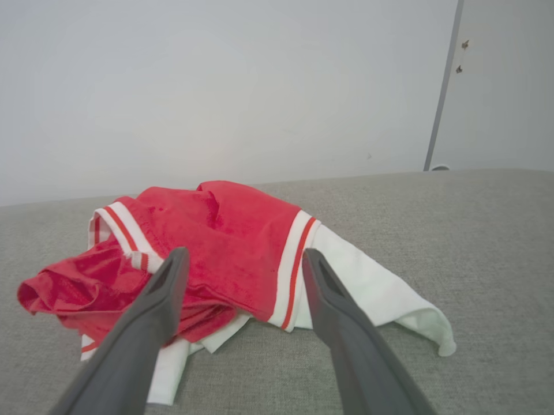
**What's the z-distance of the garment at (231, 254) from the camera?
[a] 6.7 inches
[b] 17.5 inches
[c] 10.8 inches**
[a]

**I want to know how far the surface at (179, 252) is from the camera.
[a] 10.5 inches
[b] 3.9 inches
[c] 6.4 inches**
[b]

**How far back is the surface at (153, 33) relative to the surface at (187, 369), as seen by the camera?
[a] 4.6 inches
[b] 19.6 inches
[c] 9.5 inches
[d] 2.2 inches**
[c]

**From the camera's point of view, is the surface at (216, 202) more than 4.6 inches away?
[a] No
[b] Yes**
[b]

**Find the distance between the surface at (468, 400) and the camera.
[a] 3.9 inches
[b] 5.8 inches**
[b]

**Compute the depth of the surface at (168, 370) in camera coordinates.
[a] 3.7 inches
[b] 6.0 inches**
[b]

**distance camera the surface at (89, 300)
[a] 5.6 inches
[b] 3.0 inches**
[a]

